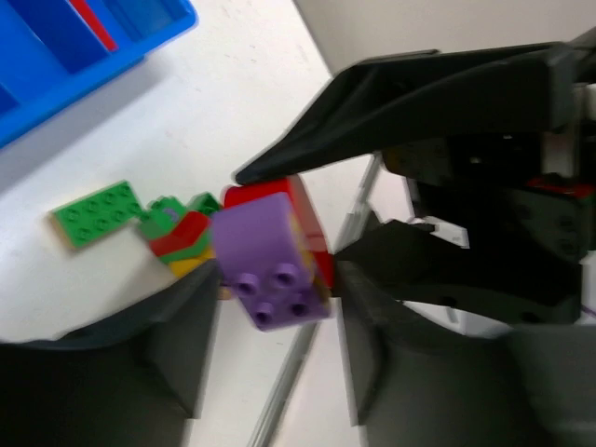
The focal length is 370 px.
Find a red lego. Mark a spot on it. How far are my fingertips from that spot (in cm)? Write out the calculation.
Where the fingertips would meet: at (277, 268), depth ≈ 14.9 cm
Red lego: at (193, 223), depth ≈ 32.3 cm
Forward = object depth - fingertip depth = 32.3 - 14.9 = 17.4 cm
Right of the fingertips ≈ -8.1 cm
Down from the fingertips ≈ -2.0 cm
Total distance = √(forward² + right² + down²) = √(17.4² + (-8.1)² + (-2.0)²) = 19.3 cm
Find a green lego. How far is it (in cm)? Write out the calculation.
Pixel: (100, 213)
Edges: (61, 231), (134, 195)
Size in pixels = √((134 - 61)² + (231 - 195)²) = 81 px
Physical size ≈ 6.4 cm
Depth = focal length × physical size / size in pixels = 370 × 6.4 / 81 = 29.2 cm
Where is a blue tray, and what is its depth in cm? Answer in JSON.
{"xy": [54, 60], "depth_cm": 30.2}
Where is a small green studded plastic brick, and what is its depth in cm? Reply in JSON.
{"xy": [203, 202], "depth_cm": 36.3}
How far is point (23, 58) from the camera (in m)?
0.285
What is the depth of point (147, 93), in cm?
37.2
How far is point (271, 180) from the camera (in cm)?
15.8
